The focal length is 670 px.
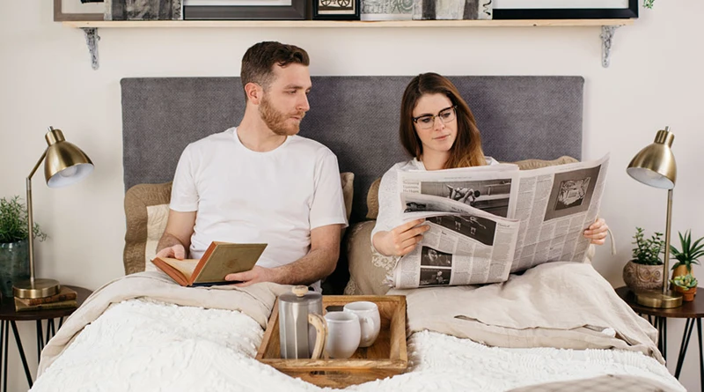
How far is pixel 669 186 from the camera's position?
221cm

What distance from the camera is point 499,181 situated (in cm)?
162

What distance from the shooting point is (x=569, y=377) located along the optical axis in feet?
4.53

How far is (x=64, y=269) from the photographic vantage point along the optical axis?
2586mm

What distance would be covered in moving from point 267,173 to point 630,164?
1.18 metres

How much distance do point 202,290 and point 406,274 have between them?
55cm

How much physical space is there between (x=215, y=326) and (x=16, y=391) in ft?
4.74

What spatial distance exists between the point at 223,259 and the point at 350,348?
0.49 m

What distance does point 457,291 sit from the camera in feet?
5.90

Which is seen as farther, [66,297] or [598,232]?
[66,297]

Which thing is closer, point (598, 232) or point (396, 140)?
point (598, 232)

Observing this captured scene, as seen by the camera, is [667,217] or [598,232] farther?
[667,217]

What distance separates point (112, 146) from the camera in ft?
8.32

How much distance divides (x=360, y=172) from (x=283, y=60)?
51 cm

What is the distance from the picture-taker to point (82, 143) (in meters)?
2.54

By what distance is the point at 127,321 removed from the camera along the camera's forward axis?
1.60m

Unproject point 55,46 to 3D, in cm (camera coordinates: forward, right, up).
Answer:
(250, -110, 55)

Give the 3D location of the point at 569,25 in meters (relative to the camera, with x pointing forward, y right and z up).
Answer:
(2.47, 0.80, 0.62)

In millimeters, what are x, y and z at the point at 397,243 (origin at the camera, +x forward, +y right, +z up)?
(1781, 120, -125)

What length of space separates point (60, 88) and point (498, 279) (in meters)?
1.74

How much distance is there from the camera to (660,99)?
2518 mm
